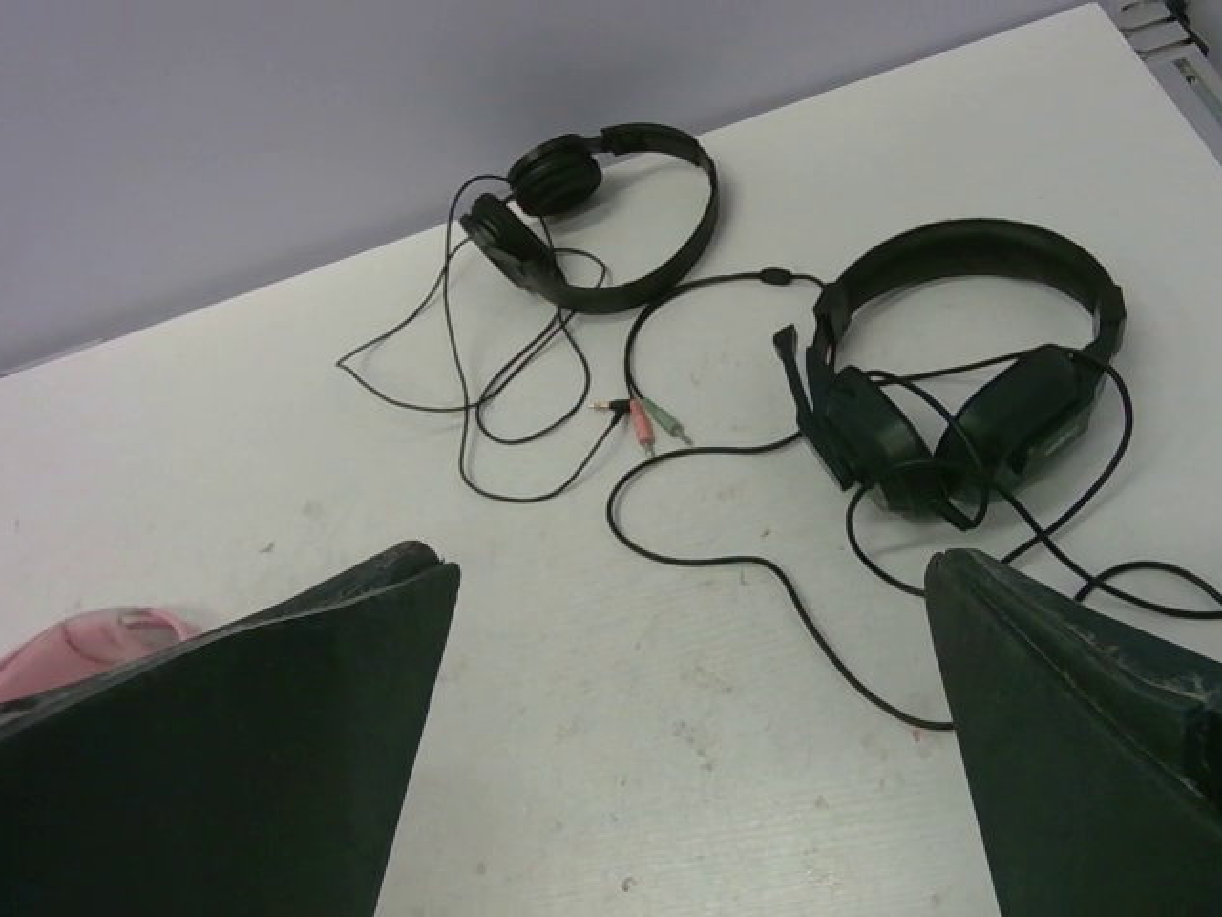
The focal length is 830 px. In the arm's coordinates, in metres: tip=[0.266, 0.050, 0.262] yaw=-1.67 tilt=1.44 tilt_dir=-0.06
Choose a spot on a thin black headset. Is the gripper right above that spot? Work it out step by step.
Thin black headset: pixel (1024, 415)
Where the gripper would land: (874, 807)
Gap right in the image ≈ 0.092 m
Gap up in the image ≈ 0.150 m
Image right, in the arm's axes = (cos(yaw), sin(yaw)) = (cos(-1.67), sin(-1.67)) = (-0.099, -0.995)
Image up, in the arm's axes = (-sin(yaw), cos(yaw)) = (0.995, -0.099)
Move = gap right × image right + gap up × image up = 0.092 × (-0.099, -0.995) + 0.150 × (0.995, -0.099) = (0.140, -0.106) m
Goal = tip + move = (0.266, 0.050) + (0.140, -0.106) = (0.406, -0.056) m
Length of the move = √(0.140² + (-0.106)²) = 0.176 m
Lined up (within 0.02 m)? 0.176 ≥ 0.02, so no
